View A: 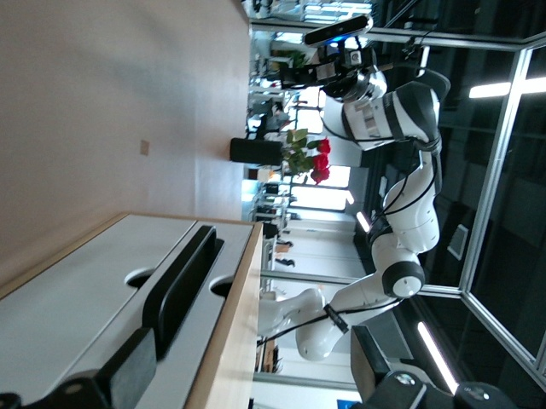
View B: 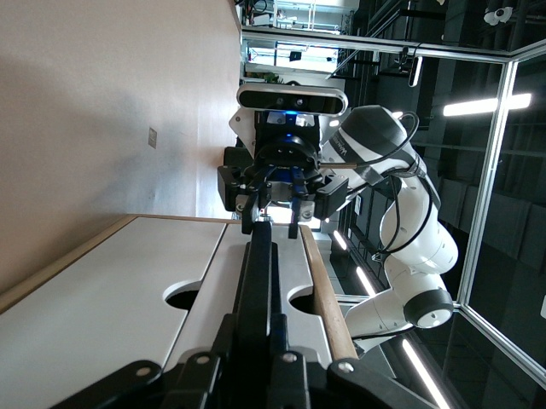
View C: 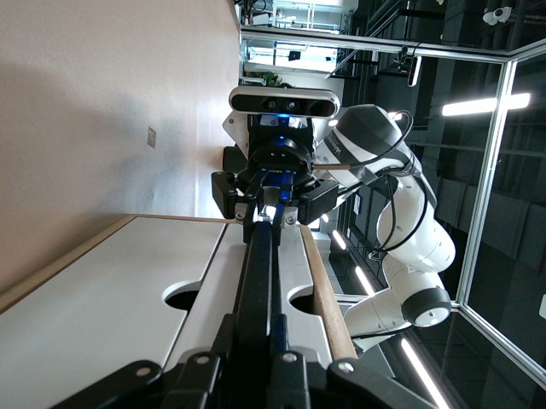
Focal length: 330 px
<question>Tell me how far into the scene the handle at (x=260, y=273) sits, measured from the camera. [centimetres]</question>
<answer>around 17.9 centimetres</answer>
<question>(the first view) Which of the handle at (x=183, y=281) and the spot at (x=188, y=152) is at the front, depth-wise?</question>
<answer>the handle at (x=183, y=281)</answer>
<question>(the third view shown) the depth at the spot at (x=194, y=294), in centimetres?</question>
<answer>around 23.8 centimetres</answer>
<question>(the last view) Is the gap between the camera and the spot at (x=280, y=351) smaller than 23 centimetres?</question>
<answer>yes</answer>
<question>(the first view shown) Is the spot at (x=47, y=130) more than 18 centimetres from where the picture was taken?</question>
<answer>yes</answer>
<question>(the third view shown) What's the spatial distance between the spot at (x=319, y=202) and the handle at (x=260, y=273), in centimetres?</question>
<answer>around 17.3 centimetres</answer>
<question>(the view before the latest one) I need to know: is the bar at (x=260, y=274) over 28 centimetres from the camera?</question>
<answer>no</answer>
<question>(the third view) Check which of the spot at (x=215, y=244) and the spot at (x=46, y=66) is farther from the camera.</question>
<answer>the spot at (x=215, y=244)</answer>
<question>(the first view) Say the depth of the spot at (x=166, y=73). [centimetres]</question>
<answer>around 58.8 centimetres</answer>
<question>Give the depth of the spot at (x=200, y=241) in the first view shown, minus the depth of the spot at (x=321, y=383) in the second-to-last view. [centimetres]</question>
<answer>21.6 centimetres</answer>
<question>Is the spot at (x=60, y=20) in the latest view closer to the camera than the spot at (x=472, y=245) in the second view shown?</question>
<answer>yes</answer>
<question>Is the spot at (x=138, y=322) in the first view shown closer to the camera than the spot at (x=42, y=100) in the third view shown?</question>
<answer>no</answer>
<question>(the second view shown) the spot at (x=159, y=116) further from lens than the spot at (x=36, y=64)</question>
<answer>yes</answer>
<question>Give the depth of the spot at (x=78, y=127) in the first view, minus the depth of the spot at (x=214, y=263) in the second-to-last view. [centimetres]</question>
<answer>10.1 centimetres</answer>
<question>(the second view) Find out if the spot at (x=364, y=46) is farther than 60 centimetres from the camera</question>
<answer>yes</answer>
